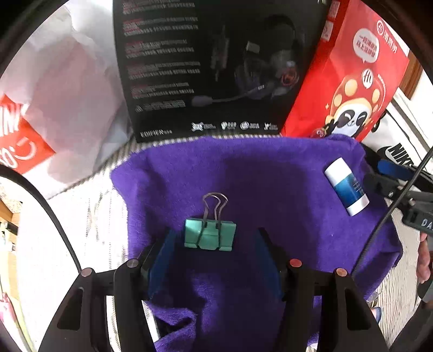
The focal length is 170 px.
Camera distance of the purple towel seen at (271, 190)? Answer in cm.
17.6 cm
what's the real distance the green binder clip seen at (210, 234) to the purple towel seen at (271, 190)
Answer in cm.
8.8 cm
Which is farther out, the green binder clip seen at (210, 234) or the surface at (318, 143)?
The surface at (318, 143)
distance from camera to the surface at (126, 170)? Answer in cm.
13.6 cm
Give me the range from the camera to the surface at (245, 264). Answer in cm.
13.5 cm
